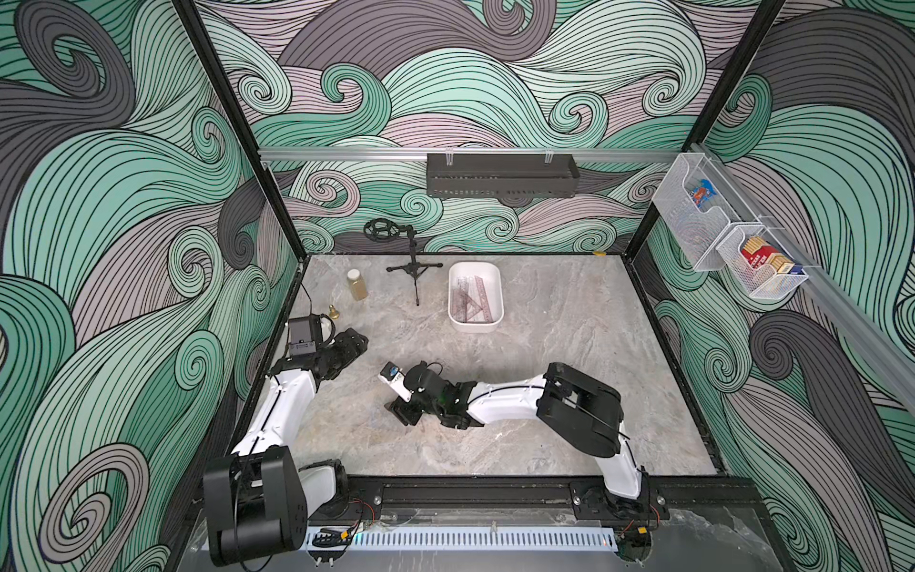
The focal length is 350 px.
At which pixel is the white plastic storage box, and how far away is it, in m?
(475, 291), 1.124 m
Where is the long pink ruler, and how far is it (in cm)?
(485, 304), 108.6 cm
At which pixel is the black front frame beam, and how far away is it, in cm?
(477, 494), 77.4 cm
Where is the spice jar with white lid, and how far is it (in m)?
(360, 290), 1.085 m
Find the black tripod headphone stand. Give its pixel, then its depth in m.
(384, 229), 0.943 m
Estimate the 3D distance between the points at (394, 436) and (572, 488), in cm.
41.9
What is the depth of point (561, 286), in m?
1.148
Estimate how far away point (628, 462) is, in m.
0.571
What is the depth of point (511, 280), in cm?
116.6
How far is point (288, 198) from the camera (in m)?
1.099
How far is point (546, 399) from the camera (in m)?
0.506
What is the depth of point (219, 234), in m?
0.848
